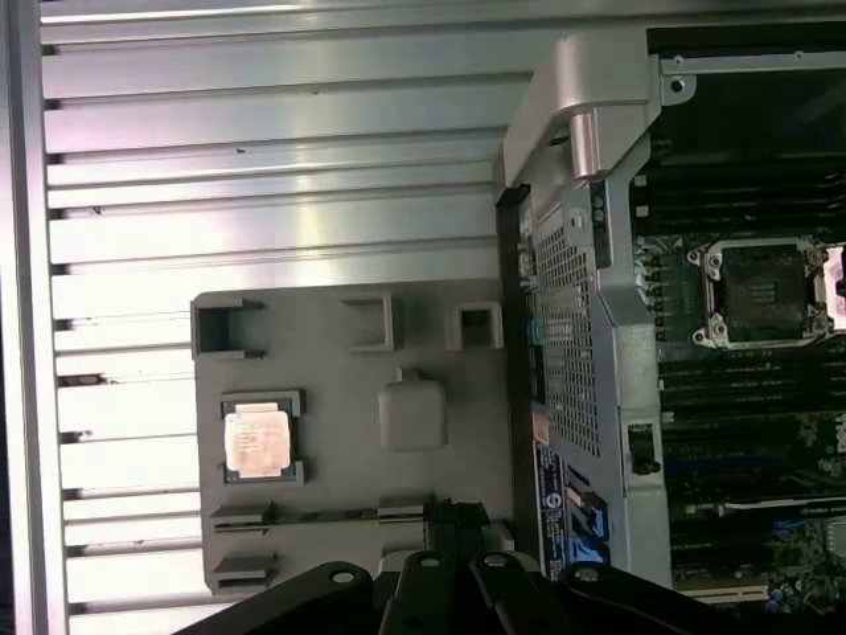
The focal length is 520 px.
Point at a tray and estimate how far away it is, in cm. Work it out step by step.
Location: (344, 496)
Edge pixels: (199, 445), (506, 426)
Size in the image = √((506 - 199)² + (445 - 426)²) = 308 px
Real size ≈ 21.4 cm
Distance = focal length × real size / size in the image = 520 × 21.4 / 308 = 36.1 cm
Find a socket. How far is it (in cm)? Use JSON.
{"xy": [767, 295], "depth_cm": 35.7}
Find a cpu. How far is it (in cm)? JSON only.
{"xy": [259, 439], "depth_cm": 34.7}
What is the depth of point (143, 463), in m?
0.366
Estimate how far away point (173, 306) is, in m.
0.369
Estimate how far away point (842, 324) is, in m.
0.348
